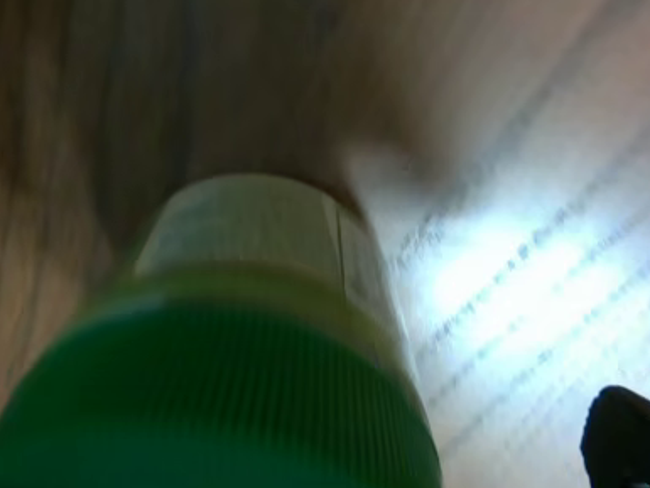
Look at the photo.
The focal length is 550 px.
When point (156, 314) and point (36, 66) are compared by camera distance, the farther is point (36, 66).
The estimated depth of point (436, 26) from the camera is 0.113 m.
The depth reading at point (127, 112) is 0.120 m.
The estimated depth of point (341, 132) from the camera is 0.122 m.
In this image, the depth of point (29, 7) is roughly 0.111 m.
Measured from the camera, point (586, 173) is 0.127 m away.
